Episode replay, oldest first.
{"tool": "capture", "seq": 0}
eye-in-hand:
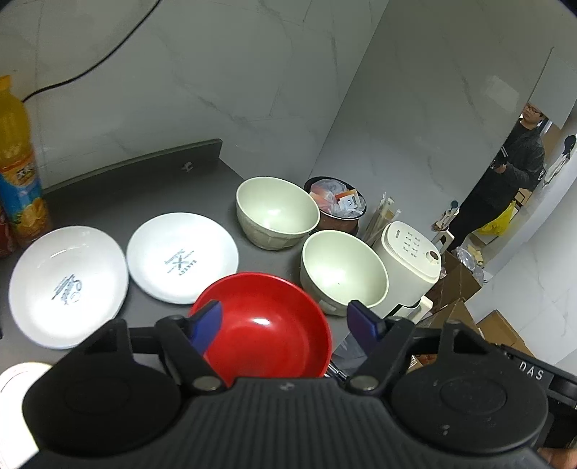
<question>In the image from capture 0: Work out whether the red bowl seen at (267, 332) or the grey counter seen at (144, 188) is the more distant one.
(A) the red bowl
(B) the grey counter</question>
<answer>B</answer>
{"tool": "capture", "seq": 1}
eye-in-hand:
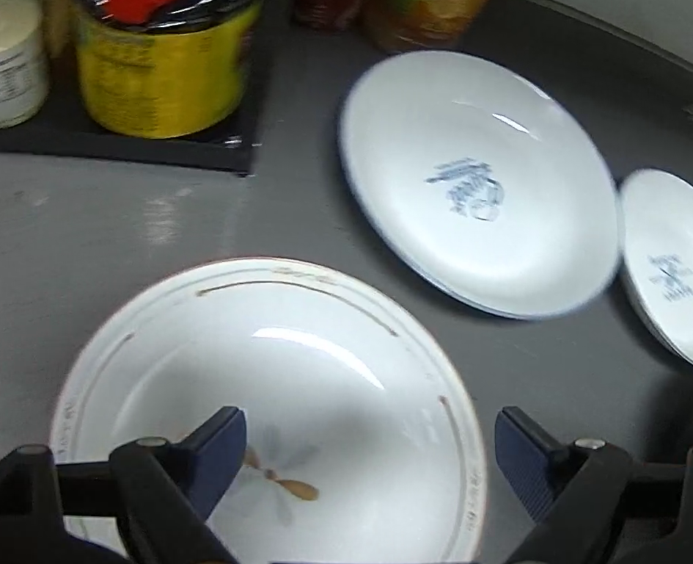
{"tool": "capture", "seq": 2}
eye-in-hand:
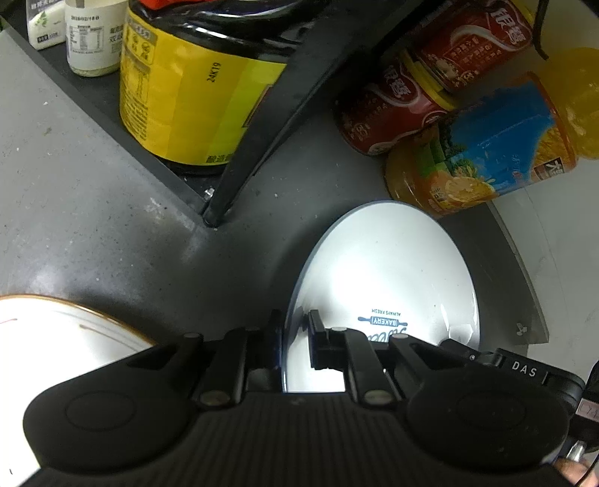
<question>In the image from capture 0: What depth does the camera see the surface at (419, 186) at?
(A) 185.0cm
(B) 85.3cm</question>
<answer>B</answer>
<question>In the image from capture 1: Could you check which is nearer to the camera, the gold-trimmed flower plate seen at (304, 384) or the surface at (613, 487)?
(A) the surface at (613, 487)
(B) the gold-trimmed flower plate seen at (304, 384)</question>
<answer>A</answer>
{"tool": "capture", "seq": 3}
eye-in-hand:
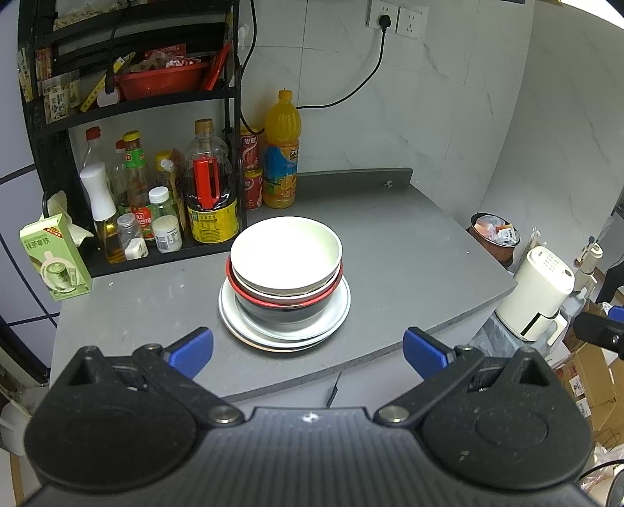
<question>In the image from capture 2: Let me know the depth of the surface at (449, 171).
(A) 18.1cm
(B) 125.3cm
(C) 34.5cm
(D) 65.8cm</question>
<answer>A</answer>
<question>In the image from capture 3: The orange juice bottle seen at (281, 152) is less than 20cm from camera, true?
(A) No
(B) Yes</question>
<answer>A</answer>
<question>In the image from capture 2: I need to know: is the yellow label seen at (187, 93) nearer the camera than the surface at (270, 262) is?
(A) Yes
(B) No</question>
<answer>A</answer>
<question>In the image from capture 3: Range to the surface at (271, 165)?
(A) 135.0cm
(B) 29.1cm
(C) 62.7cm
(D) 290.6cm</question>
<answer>C</answer>
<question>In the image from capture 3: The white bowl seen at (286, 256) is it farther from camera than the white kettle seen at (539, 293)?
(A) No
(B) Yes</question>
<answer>A</answer>
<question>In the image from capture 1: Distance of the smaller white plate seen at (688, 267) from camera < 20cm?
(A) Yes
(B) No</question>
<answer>B</answer>
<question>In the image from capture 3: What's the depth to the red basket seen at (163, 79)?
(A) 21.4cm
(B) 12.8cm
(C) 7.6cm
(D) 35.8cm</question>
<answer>D</answer>
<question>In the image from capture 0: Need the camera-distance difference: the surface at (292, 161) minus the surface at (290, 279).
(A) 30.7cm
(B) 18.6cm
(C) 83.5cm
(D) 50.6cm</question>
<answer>D</answer>
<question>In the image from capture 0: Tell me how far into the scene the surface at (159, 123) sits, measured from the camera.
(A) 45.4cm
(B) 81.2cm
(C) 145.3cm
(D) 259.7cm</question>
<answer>A</answer>
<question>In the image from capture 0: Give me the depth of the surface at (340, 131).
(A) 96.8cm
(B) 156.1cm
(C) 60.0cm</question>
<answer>A</answer>
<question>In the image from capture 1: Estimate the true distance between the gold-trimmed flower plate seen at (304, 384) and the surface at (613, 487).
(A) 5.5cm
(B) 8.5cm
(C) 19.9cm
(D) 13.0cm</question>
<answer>C</answer>
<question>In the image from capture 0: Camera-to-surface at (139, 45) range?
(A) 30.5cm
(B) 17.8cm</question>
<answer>A</answer>
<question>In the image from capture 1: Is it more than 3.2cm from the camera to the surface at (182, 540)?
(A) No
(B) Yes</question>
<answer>B</answer>
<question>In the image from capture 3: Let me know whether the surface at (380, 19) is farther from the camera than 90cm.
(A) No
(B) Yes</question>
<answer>A</answer>
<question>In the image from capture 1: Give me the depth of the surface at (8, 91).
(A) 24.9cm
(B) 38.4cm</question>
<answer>A</answer>
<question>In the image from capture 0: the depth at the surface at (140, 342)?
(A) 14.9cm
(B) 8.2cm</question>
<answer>B</answer>
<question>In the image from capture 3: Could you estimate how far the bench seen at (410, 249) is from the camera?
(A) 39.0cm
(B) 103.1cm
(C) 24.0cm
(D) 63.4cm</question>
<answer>D</answer>
